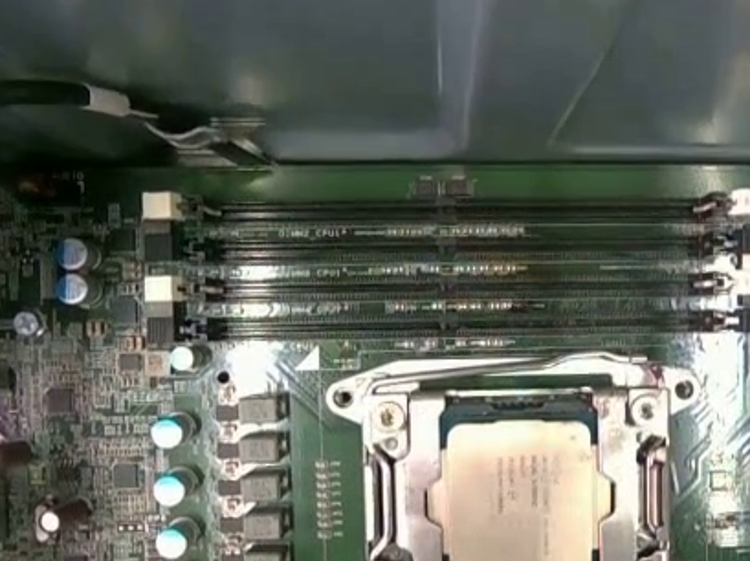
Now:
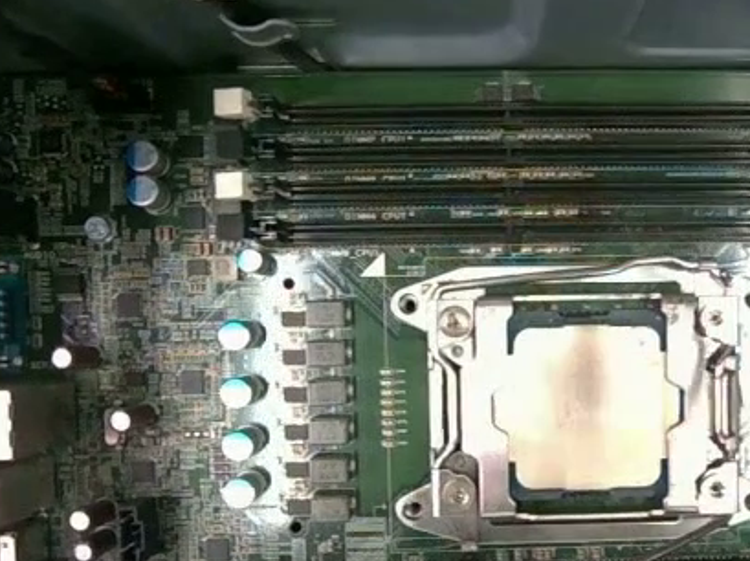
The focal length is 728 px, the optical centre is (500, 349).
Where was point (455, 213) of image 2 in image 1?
[389, 307]
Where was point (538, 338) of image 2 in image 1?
[471, 431]
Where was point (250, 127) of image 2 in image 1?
[181, 226]
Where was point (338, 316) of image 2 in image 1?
[272, 412]
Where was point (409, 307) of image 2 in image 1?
[344, 400]
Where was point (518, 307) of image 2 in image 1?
[451, 400]
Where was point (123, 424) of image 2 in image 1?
[53, 525]
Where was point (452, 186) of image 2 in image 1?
[386, 281]
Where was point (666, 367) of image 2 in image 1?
[598, 460]
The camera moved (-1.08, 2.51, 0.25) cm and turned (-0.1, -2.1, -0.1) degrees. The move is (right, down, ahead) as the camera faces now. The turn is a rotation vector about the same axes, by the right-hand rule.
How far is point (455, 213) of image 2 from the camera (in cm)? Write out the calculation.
Match in image 1: (389, 307)
Lens distortion: small
Corrected for the turn = (389, 307) rotated by (0.1, 2.1, 0.1) degrees = (416, 306)
Shift in y = 306 - 213 = 93 px
Pixels from centre = 306 - 349 = -43 px
Depth = (focal length * move down - pixels from centre * move ahead) / shift = (728 * 2.51 - (-43) * 0.25) / 93 = (1827.28 - (-10.75)) / 93 = 1838.03 / 93 = 19.8 cm
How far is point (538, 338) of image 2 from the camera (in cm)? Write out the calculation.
Match in image 1: (471, 431)
Lens distortion: small
Corrected for the turn = (471, 431) rotated by (0.1, 2.1, 0.1) degrees = (498, 430)
Shift in y = 430 - 338 = 92 px
Pixels from centre = 430 - 349 = 81 px
Depth = (focal length * move down - pixels from centre * move ahead) / shift = (728 * 2.51 - 81 * 0.25) / 92 = (1827.28 - 20.25) / 92 = 1807.03 / 92 = 19.6 cm
